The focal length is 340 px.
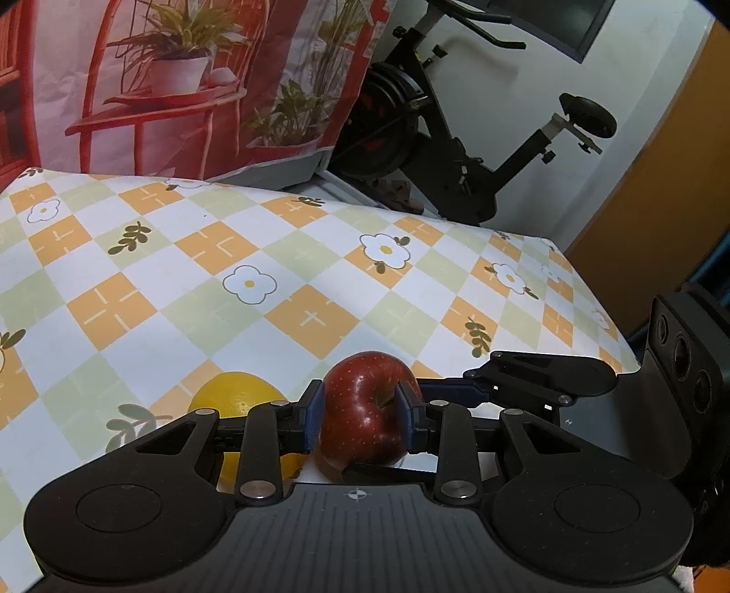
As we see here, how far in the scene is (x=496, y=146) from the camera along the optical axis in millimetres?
1215

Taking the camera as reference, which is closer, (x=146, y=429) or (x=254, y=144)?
(x=146, y=429)

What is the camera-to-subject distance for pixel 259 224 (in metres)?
0.319

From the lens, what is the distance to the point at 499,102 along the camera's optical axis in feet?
3.662

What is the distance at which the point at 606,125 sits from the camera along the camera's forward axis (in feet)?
2.338

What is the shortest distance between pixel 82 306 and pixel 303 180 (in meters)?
1.131

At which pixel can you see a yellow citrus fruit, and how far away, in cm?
[237, 401], 14.7 cm

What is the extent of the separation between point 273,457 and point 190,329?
178 mm

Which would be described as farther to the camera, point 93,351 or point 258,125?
point 258,125

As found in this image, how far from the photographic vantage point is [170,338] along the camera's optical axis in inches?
8.21

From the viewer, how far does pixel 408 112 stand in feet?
3.497

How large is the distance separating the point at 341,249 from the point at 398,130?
40.15 inches

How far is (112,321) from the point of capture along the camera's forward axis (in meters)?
0.196

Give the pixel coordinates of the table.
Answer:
(319, 256)

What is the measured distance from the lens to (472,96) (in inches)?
45.71

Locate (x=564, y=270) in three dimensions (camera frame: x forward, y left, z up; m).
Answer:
(0.522, -0.364, 0.067)

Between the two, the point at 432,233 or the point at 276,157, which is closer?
the point at 432,233

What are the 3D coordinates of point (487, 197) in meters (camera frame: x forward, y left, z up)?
(1.105, -0.457, 0.392)

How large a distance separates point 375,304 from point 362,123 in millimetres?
1133

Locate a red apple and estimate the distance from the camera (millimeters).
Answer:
(365,410), 153 millimeters
